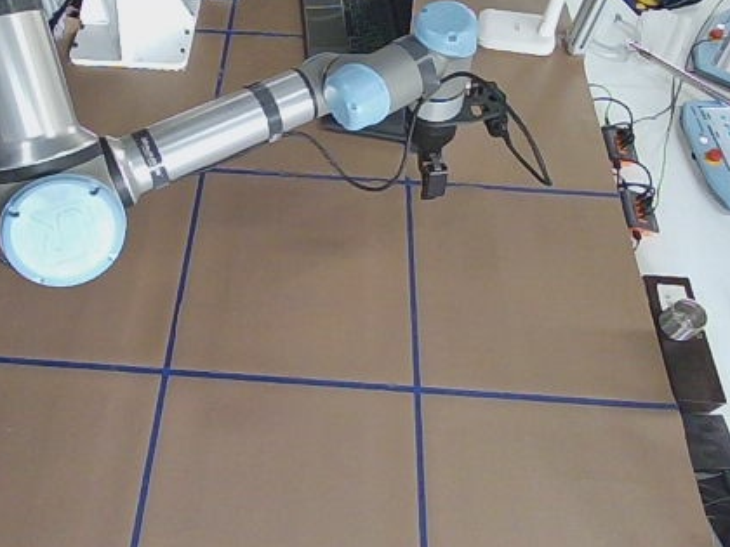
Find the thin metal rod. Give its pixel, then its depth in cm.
(703, 82), 151.5 cm
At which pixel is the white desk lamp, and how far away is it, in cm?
(501, 32), 145.0 cm
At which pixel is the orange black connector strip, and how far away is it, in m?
(640, 205), 1.284 m
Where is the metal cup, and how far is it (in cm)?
(685, 318), 108.8 cm
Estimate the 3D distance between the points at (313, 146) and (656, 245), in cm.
70.7
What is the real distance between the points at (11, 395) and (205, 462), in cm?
32.8
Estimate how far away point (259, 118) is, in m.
0.830
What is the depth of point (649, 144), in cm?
142.3
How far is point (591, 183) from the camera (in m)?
1.234
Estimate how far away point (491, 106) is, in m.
0.885
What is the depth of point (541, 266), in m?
1.131
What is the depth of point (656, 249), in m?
1.268
